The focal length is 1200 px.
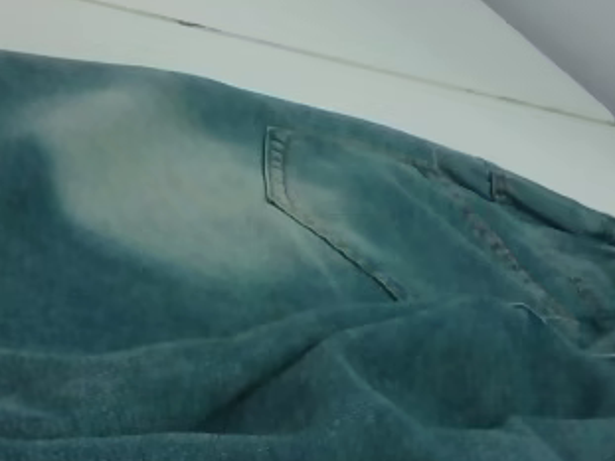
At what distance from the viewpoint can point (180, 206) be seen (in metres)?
0.414

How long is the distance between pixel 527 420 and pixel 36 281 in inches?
6.50

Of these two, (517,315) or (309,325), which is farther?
(517,315)

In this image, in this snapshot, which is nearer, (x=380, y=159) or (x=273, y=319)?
(x=273, y=319)

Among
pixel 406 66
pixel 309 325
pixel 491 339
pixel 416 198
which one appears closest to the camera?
pixel 309 325

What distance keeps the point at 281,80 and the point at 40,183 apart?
0.249 metres

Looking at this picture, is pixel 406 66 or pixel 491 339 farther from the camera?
pixel 406 66

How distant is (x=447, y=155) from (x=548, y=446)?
241 mm

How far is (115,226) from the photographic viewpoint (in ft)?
1.236

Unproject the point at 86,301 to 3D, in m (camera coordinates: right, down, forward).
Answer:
(-0.062, 0.020, 0.334)

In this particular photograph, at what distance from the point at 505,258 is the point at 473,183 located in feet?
0.210

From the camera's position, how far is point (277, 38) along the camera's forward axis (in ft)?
2.127

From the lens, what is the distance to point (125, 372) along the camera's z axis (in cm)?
29.0

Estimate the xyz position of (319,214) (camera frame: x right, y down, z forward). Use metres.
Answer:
(0.005, -0.006, 0.471)

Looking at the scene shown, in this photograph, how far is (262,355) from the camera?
0.321 meters

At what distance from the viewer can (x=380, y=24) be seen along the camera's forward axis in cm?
79.3

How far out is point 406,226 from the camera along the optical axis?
509mm

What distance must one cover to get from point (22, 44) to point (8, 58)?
29mm

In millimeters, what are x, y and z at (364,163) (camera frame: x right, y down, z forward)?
(25, -29, 533)

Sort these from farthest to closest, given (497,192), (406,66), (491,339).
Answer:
(406,66)
(497,192)
(491,339)

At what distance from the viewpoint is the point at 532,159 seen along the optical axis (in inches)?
28.95

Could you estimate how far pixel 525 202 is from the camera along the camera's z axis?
0.608 m

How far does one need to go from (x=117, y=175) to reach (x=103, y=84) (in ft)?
0.191
